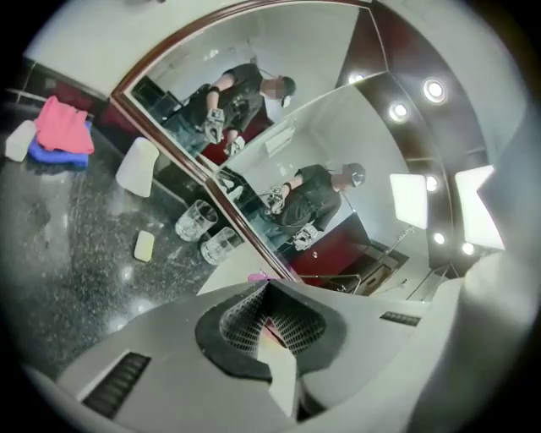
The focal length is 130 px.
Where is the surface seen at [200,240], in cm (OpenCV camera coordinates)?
(-20.7, 8.3, 36.1)

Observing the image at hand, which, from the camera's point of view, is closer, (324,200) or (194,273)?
(194,273)

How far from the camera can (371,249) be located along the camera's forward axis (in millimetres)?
1767

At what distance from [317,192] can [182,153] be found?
0.958m

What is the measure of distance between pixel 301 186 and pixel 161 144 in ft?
3.111

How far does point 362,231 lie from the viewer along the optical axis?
68.74 inches

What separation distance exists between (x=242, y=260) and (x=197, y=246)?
6.15 inches

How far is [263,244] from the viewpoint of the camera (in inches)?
16.27

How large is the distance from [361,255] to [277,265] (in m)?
2.144

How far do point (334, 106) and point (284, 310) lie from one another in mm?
1738

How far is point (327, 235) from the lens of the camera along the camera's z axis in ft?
5.725

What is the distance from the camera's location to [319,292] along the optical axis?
0.071 meters

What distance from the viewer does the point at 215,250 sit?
32.9cm

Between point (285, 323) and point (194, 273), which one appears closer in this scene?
point (285, 323)

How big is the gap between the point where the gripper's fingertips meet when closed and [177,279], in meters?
0.237

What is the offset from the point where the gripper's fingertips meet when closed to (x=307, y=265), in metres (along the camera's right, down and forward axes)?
(0.584, 0.738, 1.691)

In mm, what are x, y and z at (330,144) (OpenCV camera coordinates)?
(918, -1032, 1641)

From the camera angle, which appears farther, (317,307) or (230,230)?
(230,230)

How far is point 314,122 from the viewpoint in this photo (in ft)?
4.857

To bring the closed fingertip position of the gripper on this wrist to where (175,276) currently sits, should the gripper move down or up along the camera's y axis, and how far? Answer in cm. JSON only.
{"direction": "down", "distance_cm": 7.6}

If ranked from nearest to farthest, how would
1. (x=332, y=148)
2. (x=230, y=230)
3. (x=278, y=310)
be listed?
1. (x=278, y=310)
2. (x=230, y=230)
3. (x=332, y=148)

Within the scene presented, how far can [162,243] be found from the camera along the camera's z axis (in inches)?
9.20

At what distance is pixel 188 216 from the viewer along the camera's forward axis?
28.9 cm

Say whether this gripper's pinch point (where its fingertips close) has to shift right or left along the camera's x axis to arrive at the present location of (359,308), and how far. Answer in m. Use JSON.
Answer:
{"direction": "right", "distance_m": 0.036}

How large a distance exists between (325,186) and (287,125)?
72.9 centimetres

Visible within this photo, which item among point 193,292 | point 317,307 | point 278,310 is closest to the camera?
point 317,307

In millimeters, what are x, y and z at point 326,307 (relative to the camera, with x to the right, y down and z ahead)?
(30, 48, 53)
